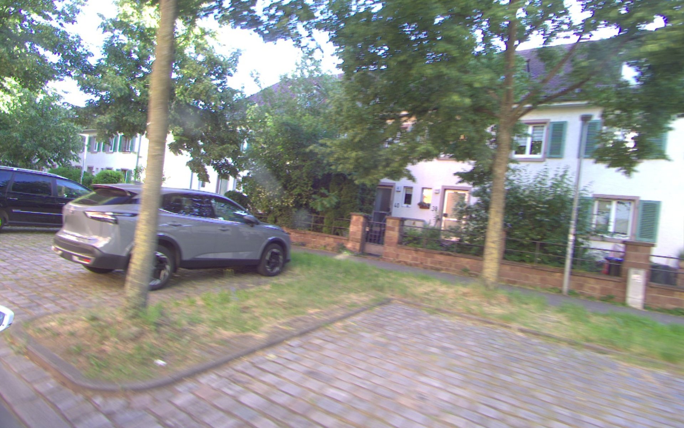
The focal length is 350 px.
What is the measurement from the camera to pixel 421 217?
16.0m

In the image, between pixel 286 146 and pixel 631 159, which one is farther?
pixel 286 146

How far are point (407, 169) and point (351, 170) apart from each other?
130 centimetres

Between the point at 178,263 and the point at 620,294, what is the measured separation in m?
10.4

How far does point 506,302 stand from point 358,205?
302 inches

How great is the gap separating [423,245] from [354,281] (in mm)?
5649

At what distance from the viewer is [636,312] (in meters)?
8.13

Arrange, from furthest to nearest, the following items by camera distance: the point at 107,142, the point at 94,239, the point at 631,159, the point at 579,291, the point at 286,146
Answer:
the point at 286,146, the point at 107,142, the point at 579,291, the point at 631,159, the point at 94,239

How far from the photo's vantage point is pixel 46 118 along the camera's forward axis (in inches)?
797

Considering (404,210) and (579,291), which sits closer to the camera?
(579,291)

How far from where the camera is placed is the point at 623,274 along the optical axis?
358 inches

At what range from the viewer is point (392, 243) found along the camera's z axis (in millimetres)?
12368

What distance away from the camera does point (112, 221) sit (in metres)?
5.08

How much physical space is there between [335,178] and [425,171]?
15.1 ft

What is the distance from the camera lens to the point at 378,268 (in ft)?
32.2

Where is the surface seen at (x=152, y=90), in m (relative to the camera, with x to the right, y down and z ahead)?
(-1.90, -1.28, 3.50)

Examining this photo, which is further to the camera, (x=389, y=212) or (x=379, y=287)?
(x=389, y=212)

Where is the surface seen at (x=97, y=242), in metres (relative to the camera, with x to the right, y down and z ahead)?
(-3.49, 0.26, 4.98)

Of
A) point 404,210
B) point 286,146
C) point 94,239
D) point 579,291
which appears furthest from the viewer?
point 404,210

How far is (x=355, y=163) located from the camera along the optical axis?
8.24 meters

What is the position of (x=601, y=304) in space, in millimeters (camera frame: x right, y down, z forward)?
(6430, 1938, 8759)

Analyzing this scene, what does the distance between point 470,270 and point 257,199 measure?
29.9 feet

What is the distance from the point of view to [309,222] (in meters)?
15.3
